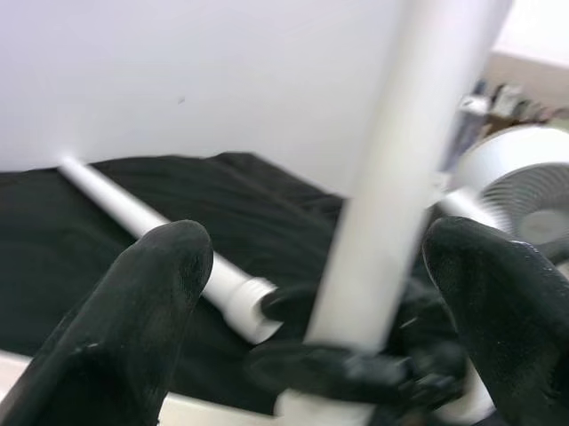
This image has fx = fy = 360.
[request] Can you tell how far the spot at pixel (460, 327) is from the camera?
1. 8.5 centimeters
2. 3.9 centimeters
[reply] 1. 8.5 centimeters
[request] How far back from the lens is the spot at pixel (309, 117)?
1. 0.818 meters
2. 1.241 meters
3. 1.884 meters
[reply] 1. 0.818 meters
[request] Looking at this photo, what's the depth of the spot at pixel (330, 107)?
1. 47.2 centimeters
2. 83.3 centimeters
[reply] 2. 83.3 centimeters
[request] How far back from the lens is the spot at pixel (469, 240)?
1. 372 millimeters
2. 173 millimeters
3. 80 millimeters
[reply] 3. 80 millimeters
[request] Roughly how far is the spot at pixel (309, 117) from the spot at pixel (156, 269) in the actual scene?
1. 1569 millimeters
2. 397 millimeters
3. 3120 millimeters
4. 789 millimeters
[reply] 4. 789 millimeters
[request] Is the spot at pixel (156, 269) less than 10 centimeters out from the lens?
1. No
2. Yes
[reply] 2. Yes
